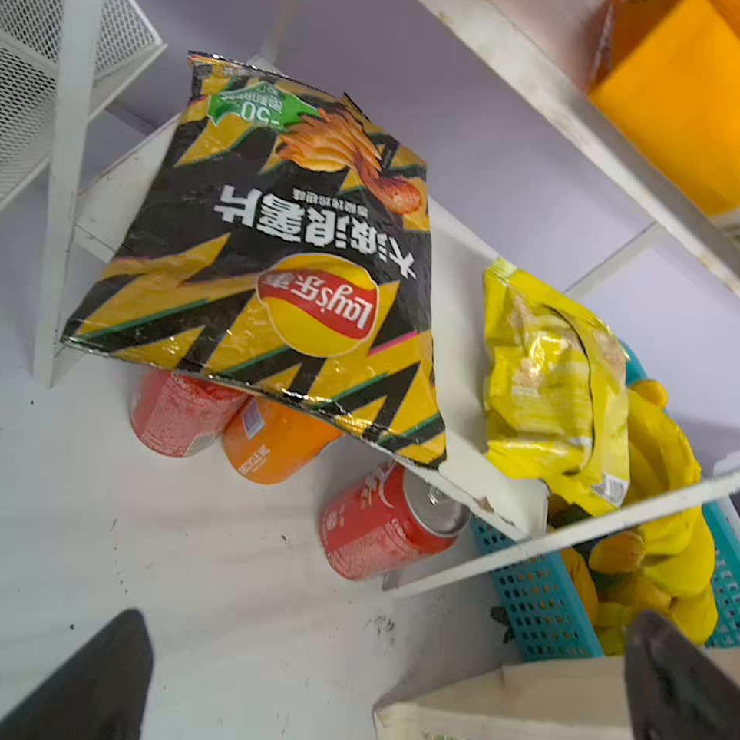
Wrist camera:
[request] If the teal basket @ (538, 598) were nudged toward the picture's centre line, which way would it travel, left or right?
[reply] Left.
[request] To push the teal basket @ (538, 598) off the farther of the photo's left and right edges, which side of it do I poke, right or left?
[reply] Right.
